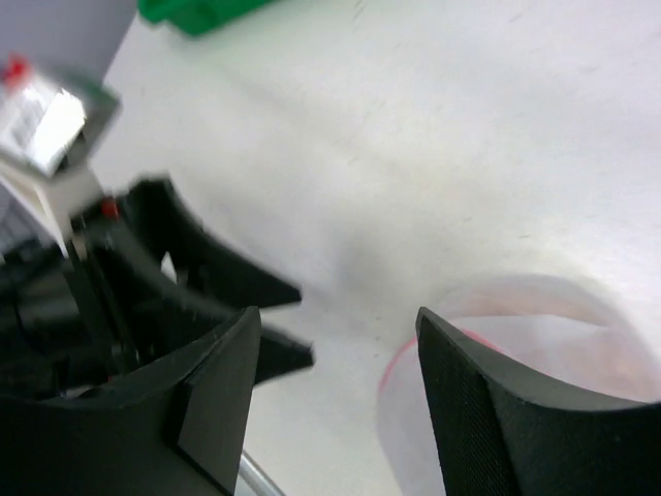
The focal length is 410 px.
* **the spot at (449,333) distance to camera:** 0.11 m
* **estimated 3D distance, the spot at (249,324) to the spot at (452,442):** 0.07 m
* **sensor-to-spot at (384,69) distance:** 0.36 m
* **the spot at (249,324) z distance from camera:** 0.13 m
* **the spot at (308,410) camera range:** 0.37 m
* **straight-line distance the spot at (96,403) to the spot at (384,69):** 0.36 m
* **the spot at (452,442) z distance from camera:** 0.10 m
